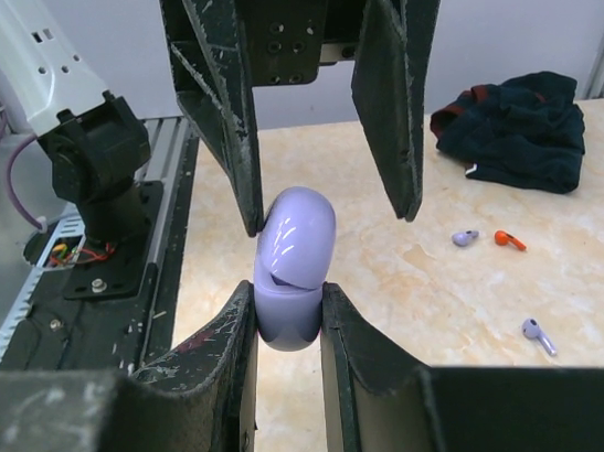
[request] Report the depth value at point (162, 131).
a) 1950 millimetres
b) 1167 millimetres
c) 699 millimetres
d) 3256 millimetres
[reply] c
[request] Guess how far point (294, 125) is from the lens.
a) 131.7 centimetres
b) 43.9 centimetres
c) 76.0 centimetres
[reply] c
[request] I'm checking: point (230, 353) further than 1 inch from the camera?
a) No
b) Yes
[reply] b
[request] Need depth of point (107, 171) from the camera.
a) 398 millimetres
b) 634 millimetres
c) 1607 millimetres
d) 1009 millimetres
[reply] a
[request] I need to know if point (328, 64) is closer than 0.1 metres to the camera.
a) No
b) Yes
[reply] a
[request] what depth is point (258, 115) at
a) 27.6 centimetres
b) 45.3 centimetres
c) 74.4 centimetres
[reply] c
